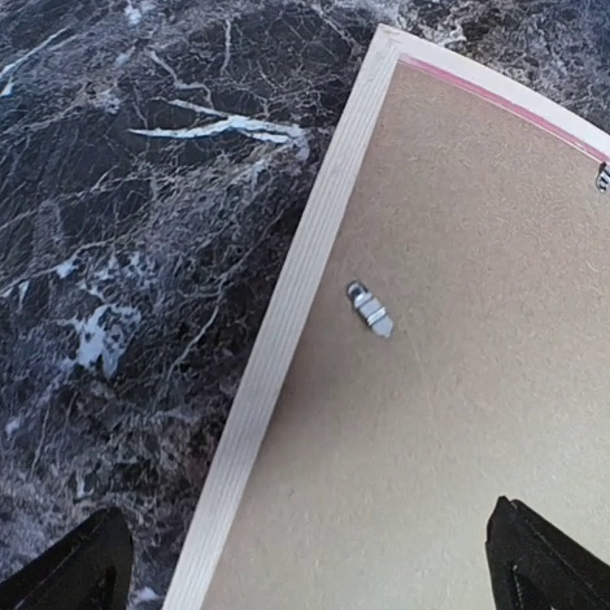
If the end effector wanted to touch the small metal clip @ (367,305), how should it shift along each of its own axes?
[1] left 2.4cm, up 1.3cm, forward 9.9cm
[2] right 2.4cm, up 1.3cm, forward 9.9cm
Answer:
[2]
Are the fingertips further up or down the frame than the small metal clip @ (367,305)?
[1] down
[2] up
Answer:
[1]
